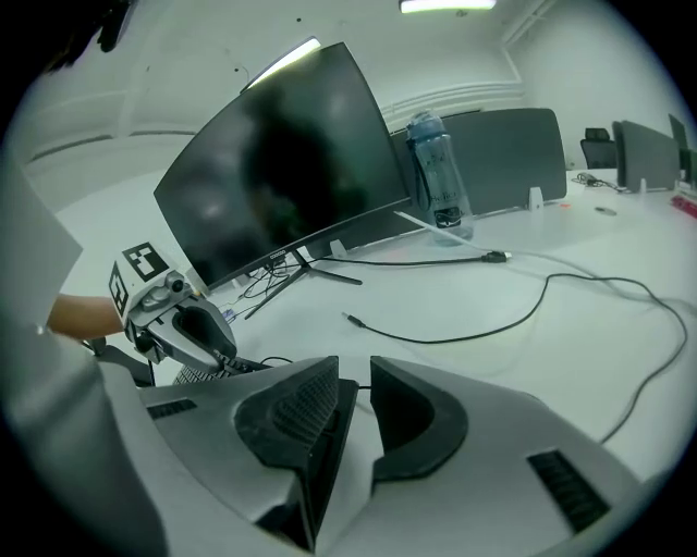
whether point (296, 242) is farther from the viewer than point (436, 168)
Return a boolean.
true
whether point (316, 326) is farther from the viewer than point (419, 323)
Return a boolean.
true
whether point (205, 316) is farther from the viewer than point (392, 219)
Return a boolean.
false
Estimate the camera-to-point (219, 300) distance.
It's roughly 75.0 centimeters from the lens.
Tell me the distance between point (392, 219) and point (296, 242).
I'd say 25.8 centimeters.
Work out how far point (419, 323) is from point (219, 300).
roughly 98.0 centimeters
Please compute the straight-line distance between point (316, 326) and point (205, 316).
approx 17.0 centimeters
